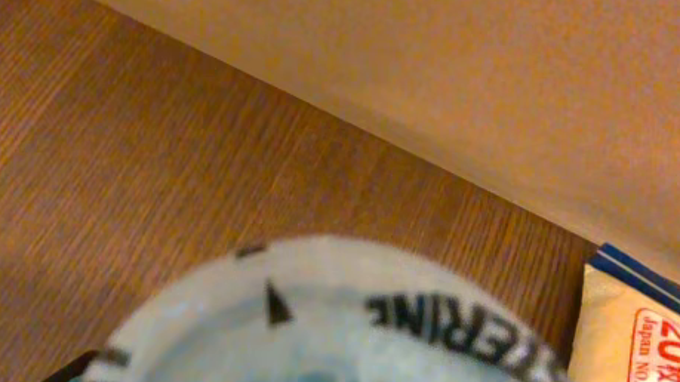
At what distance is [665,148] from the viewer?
0.18m

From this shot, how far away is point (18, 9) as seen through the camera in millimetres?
227

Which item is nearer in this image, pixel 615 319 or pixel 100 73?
pixel 615 319

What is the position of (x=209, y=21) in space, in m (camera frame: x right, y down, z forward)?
(-0.060, -0.078, 0.218)

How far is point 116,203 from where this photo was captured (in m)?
0.20

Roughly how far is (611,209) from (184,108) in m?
0.19

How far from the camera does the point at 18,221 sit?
0.19 metres

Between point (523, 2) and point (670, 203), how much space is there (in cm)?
10.6

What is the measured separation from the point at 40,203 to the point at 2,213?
1.6 centimetres

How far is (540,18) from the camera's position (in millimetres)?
158

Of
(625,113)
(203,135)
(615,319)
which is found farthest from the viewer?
(203,135)

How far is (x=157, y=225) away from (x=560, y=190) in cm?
17.5

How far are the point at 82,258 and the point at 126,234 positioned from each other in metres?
0.02

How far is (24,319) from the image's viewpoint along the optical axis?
0.582 ft

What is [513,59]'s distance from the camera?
17.4 centimetres

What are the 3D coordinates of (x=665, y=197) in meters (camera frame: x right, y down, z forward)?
(0.125, 0.003, 0.198)

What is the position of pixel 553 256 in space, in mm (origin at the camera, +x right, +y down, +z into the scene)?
(97, 31, 230)

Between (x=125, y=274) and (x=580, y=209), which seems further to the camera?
(x=580, y=209)

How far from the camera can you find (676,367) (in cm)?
17.7

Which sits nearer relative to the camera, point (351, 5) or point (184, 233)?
point (351, 5)

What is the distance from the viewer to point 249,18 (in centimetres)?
20.7

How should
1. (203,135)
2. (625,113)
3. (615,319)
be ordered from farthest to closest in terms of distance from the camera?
(203,135) > (615,319) > (625,113)

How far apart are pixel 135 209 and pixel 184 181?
0.080 feet
